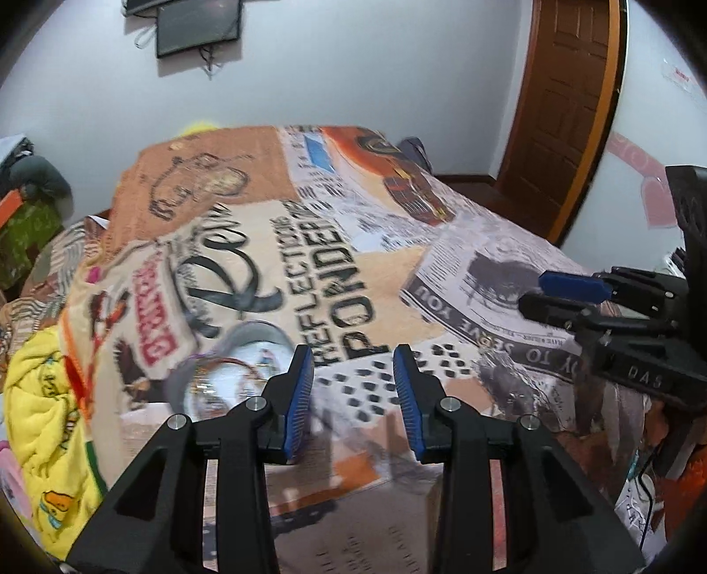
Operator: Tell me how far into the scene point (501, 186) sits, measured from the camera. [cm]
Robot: 188.7 centimetres
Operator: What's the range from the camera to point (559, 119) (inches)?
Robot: 45.8 inches
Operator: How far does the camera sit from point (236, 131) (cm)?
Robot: 60.5 centimetres
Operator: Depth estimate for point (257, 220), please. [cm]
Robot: 31.9 centimetres
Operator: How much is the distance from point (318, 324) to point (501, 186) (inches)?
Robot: 87.6 inches
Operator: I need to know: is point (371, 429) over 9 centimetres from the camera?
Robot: Yes
